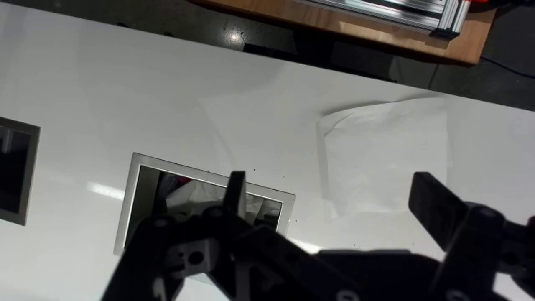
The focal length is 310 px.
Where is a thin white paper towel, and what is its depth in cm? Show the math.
Position in the image: (387, 137)
Endpoints: (327, 165), (447, 150)
Span in pixels = √((447 - 327)² + (165 - 150)²) = 121 px
Actual span ≈ 17.7 cm
Depth = focal length × actual span / span in pixels = 310 × 17.7 / 121 = 45.3 cm
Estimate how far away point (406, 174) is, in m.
0.47
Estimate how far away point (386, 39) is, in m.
0.51
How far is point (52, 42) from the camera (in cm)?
54.1
